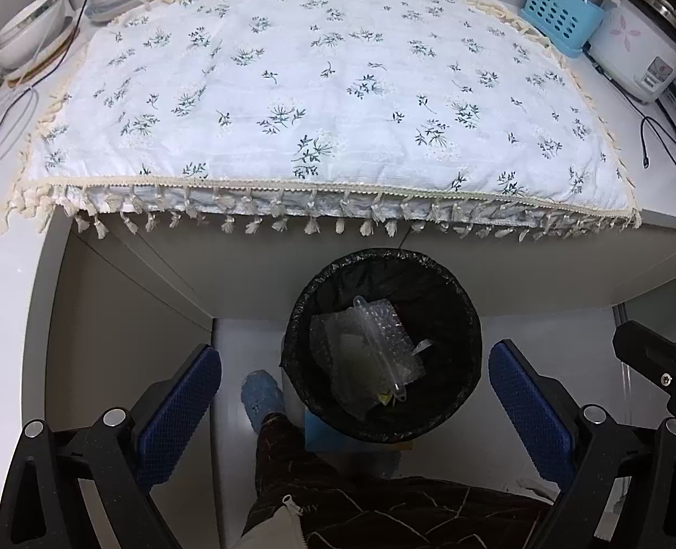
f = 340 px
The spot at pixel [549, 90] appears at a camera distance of 376 mm.
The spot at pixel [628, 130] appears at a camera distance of 384 mm.
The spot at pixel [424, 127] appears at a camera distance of 315 mm.
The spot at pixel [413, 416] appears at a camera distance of 472 mm.
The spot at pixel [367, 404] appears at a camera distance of 553 mm.
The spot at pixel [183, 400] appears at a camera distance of 86 mm.
